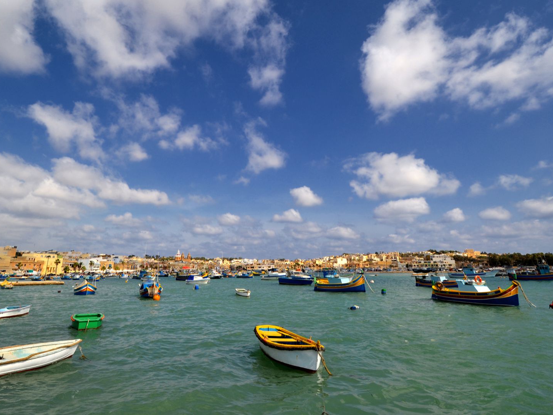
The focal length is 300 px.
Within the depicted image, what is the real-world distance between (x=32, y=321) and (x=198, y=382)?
898 inches

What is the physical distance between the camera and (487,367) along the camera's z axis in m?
14.8

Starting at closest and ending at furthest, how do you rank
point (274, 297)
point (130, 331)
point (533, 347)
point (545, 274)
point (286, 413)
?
point (286, 413) → point (533, 347) → point (130, 331) → point (274, 297) → point (545, 274)

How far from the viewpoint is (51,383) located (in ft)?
40.6

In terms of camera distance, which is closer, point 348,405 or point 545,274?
point 348,405

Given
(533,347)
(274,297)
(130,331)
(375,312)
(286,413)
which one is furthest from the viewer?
(274,297)

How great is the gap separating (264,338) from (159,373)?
521cm

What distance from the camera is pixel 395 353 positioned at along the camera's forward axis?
56.2 ft

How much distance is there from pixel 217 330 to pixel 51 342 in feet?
37.2

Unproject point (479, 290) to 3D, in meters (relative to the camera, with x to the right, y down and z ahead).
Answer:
(23.74, 9.91, 36.28)

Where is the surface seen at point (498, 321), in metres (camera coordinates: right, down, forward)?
(19.00, 9.85, 26.59)

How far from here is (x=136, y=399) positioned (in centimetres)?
1105

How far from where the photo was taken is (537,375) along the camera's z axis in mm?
13850

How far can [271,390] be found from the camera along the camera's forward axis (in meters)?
12.0

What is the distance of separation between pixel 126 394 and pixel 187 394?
94.1 inches

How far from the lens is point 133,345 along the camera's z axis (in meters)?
18.7

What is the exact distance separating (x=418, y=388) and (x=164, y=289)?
67885 mm

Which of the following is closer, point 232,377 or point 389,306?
point 232,377

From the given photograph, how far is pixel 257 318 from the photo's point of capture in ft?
94.8

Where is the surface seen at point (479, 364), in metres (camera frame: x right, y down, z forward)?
(9.89, 7.77, 15.13)

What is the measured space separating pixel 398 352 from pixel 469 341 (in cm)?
589

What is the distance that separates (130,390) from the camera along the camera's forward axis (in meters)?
11.8

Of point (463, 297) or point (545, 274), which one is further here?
point (545, 274)
